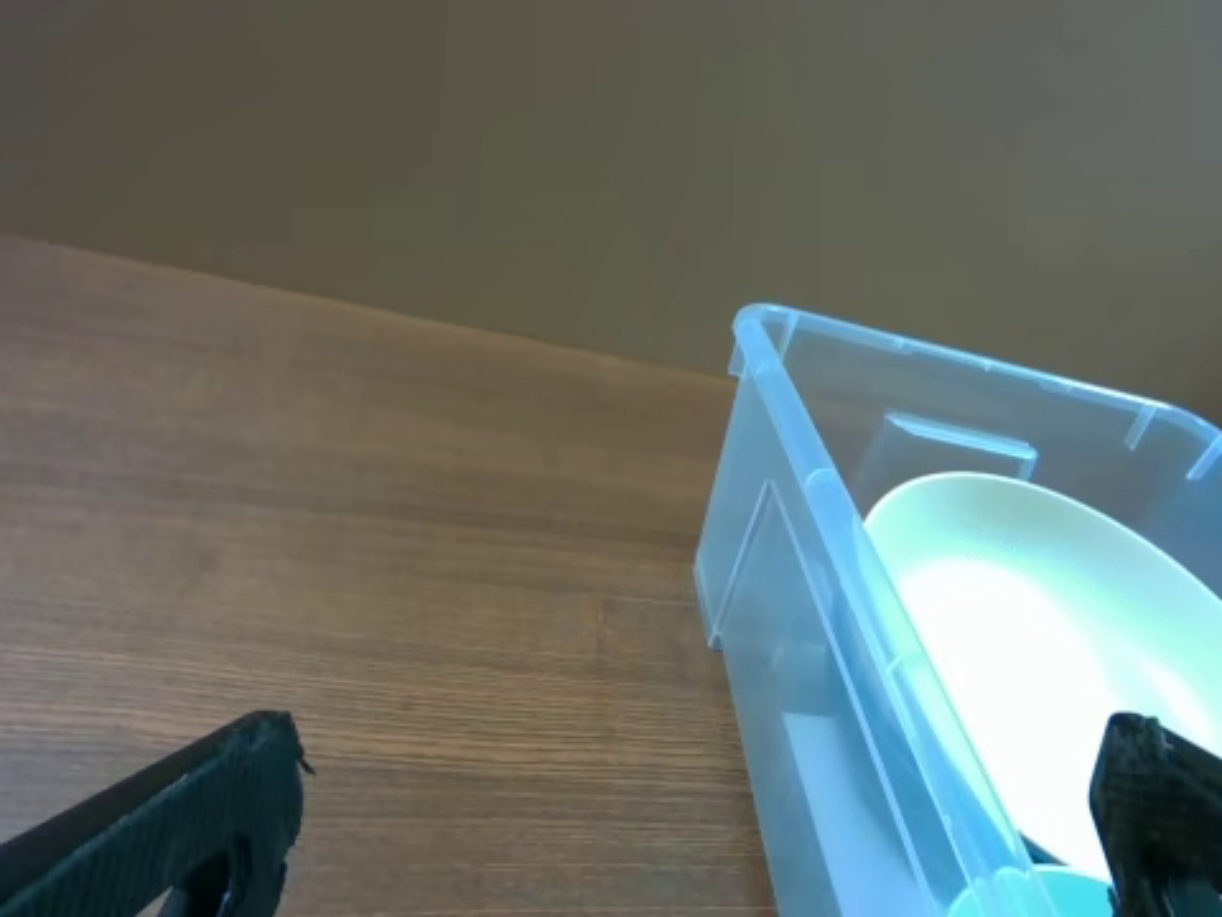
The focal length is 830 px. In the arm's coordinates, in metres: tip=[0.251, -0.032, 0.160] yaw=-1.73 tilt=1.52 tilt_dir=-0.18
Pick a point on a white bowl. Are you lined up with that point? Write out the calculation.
White bowl: at (1083, 635)
Spot straight below the gripper: below the image
Error right in the image ≈ 0.221 m
Error up in the image ≈ 0.226 m
Image right, in the arm's axes = (cos(yaw), sin(yaw)) = (cos(-1.73), sin(-1.73)) = (-0.159, -0.987)
Image up, in the arm's axes = (-sin(yaw), cos(yaw)) = (0.987, -0.159)
Move = error right × image right + error up × image up = 0.221 × (-0.159, -0.987) + 0.226 × (0.987, -0.159) = (0.188, -0.254) m
New position = tip + move = (0.251, -0.032) + (0.188, -0.254) = (0.439, -0.286) m
Length of the move = √(0.188² + (-0.254)²) = 0.316 m
Lined up (within 0.02 m)? 0.316 ≥ 0.02, so no
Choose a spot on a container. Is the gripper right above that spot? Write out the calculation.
Container: at (955, 419)
Spot straight below the gripper: below the image
Error right in the image ≈ 0.157 m
Error up in the image ≈ 0.314 m
Image right, in the arm's axes = (cos(yaw), sin(yaw)) = (cos(-1.73), sin(-1.73)) = (-0.159, -0.987)
Image up, in the arm's axes = (-sin(yaw), cos(yaw)) = (0.987, -0.159)
Move = error right × image right + error up × image up = 0.157 × (-0.159, -0.987) + 0.314 × (0.987, -0.159) = (0.285, -0.205) m
New position = tip + move = (0.251, -0.032) + (0.285, -0.205) = (0.536, -0.237) m
Length of the move = √(0.285² + (-0.205)²) = 0.351 m
Lined up (within 0.02 m)? 0.351 ≥ 0.02, so no
